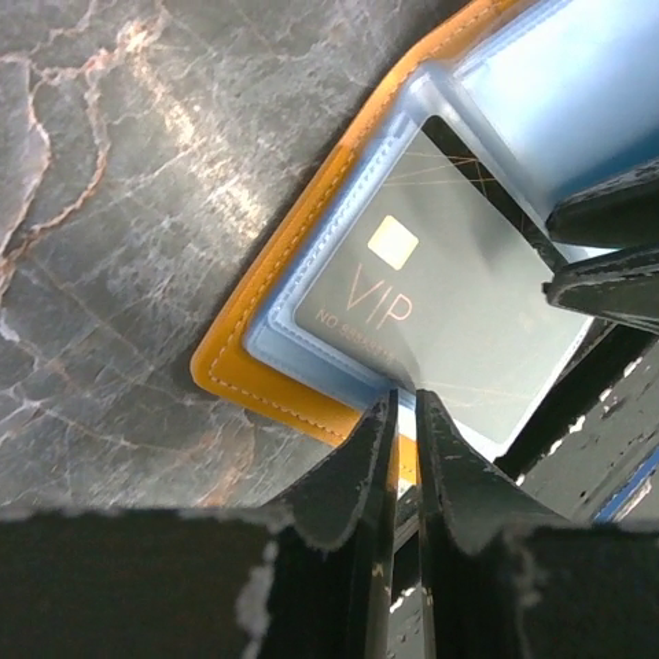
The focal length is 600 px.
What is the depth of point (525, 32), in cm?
12.1
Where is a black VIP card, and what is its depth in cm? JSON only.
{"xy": [426, 302], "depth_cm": 14.2}
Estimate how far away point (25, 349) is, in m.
0.103
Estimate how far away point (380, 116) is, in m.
0.125
